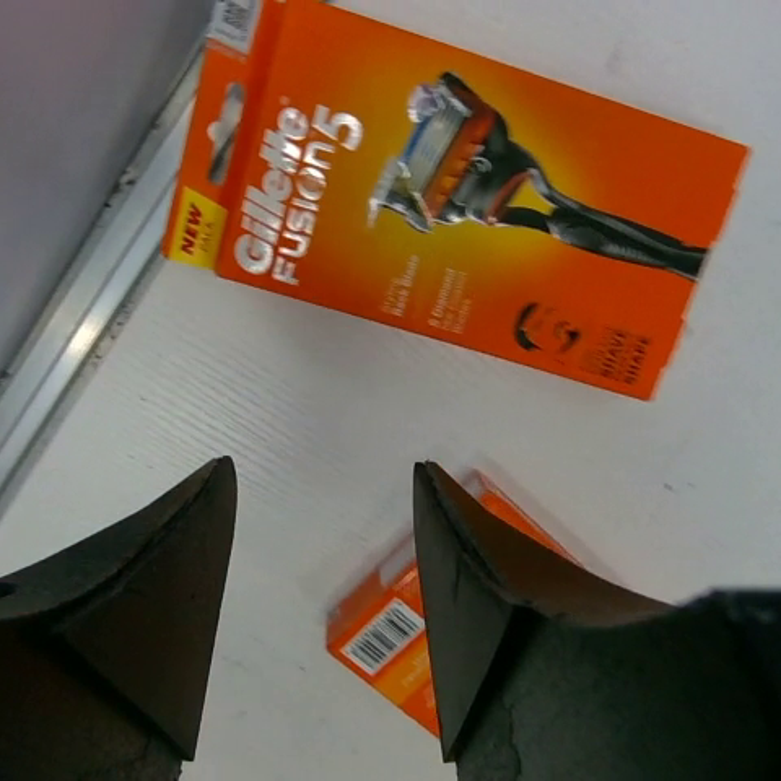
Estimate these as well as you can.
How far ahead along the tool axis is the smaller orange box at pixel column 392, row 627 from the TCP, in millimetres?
About 15 millimetres along the axis.
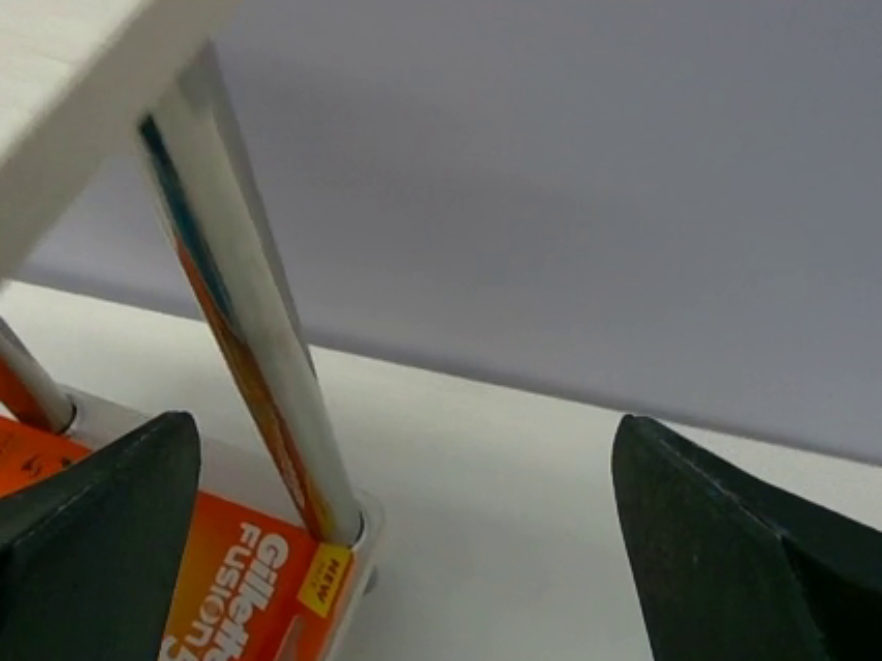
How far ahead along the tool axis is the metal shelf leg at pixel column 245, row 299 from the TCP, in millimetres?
About 58 millimetres along the axis.
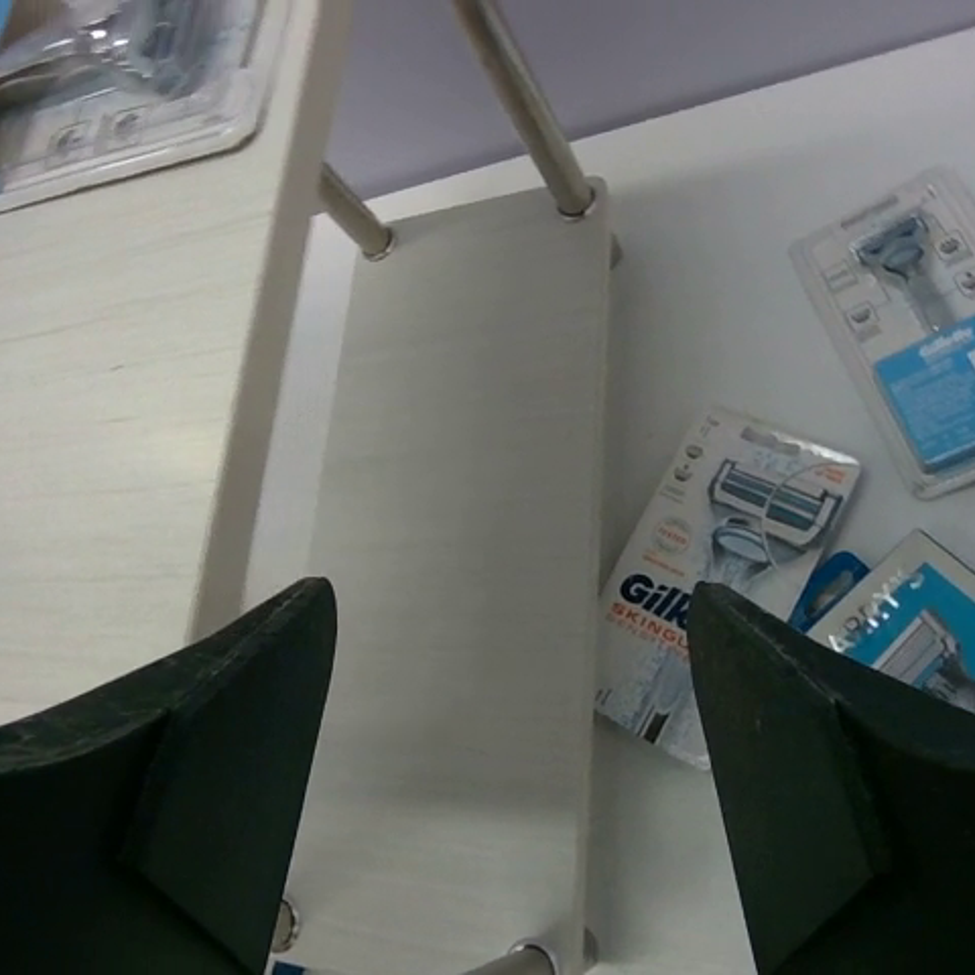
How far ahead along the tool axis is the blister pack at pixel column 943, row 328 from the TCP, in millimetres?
About 277 millimetres along the axis.
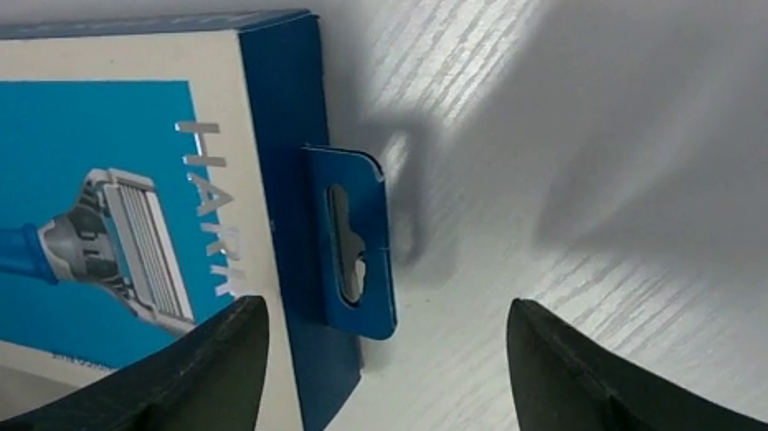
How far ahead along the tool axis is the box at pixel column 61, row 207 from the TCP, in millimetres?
About 36 millimetres along the axis.
